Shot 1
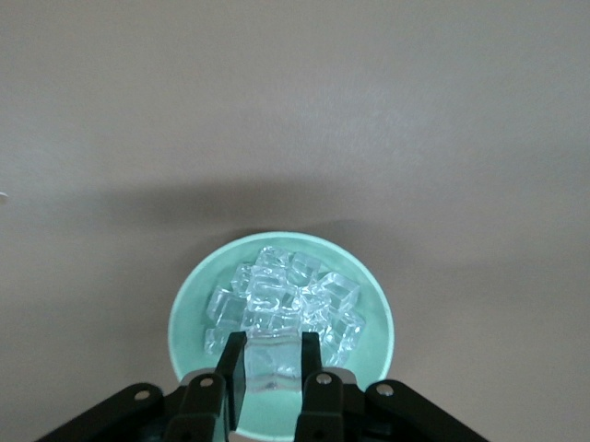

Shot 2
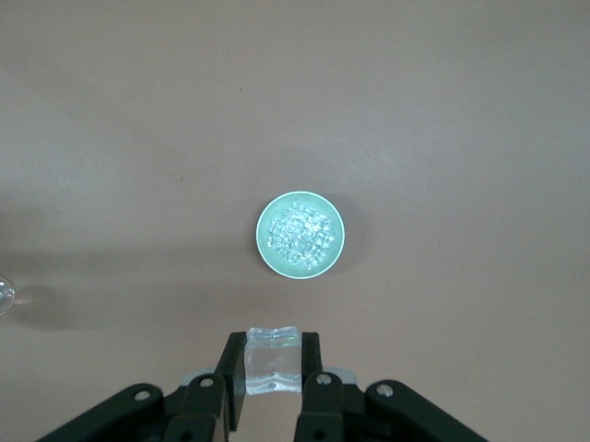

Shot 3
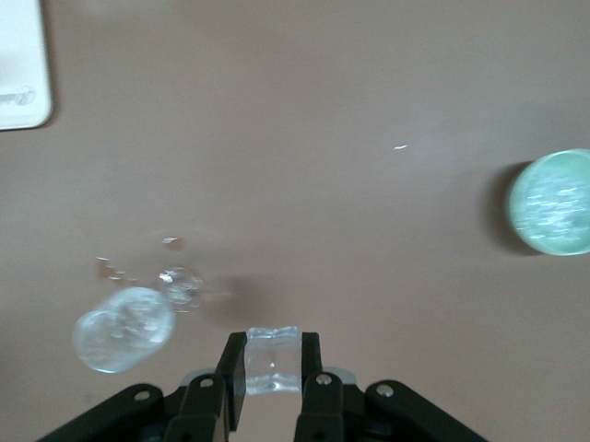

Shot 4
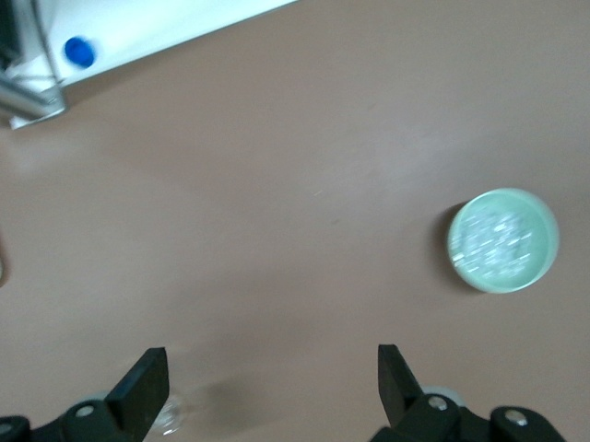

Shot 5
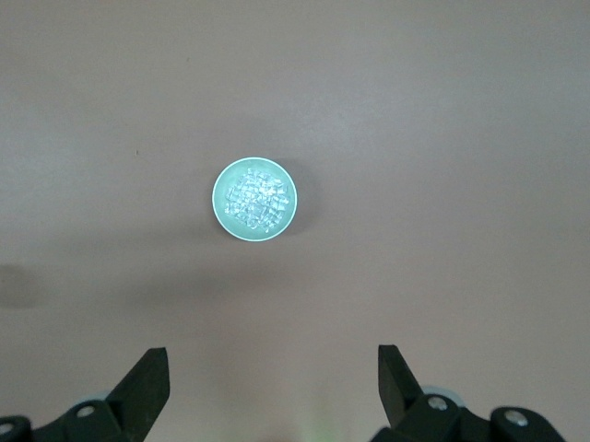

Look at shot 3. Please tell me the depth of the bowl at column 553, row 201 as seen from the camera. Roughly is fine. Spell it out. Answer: forty-eight centimetres
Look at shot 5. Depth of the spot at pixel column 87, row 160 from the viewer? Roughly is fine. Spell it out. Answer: sixty centimetres
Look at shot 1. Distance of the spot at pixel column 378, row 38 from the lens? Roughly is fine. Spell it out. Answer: twenty-four centimetres
